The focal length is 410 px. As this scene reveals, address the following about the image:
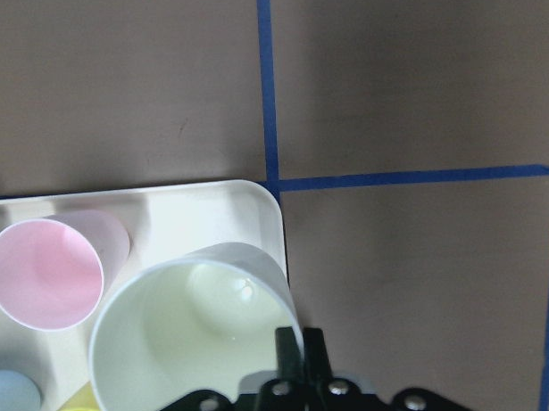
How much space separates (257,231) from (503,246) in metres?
0.213

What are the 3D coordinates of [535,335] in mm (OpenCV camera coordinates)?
(237, 119, 375)

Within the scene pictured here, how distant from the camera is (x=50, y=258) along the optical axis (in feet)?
1.014

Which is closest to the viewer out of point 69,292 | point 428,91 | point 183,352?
point 183,352

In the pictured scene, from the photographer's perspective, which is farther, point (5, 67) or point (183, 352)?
point (5, 67)

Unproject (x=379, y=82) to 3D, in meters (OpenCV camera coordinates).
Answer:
(0.084, -0.099, 0.329)

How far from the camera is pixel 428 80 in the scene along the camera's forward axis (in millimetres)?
329

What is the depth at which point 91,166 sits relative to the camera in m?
0.336

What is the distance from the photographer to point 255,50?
1.057 ft

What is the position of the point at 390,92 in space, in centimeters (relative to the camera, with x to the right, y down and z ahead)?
(9.3, -9.1, 33.1)

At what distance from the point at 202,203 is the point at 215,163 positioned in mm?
35

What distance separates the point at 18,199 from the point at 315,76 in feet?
0.861

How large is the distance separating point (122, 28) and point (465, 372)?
41.8 cm

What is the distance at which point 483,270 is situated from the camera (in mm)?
362

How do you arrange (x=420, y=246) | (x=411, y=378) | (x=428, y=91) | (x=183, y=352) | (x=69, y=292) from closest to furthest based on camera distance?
(x=183, y=352) < (x=69, y=292) < (x=428, y=91) < (x=420, y=246) < (x=411, y=378)

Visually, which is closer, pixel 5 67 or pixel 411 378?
pixel 5 67

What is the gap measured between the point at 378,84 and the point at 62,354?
35.6 centimetres

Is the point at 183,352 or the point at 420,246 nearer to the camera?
the point at 183,352

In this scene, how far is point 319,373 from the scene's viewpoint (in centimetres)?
12.4

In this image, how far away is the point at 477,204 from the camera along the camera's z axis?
350mm

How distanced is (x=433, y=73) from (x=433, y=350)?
24.3 centimetres

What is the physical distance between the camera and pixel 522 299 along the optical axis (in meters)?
0.368

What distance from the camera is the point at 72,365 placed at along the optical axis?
0.367 metres
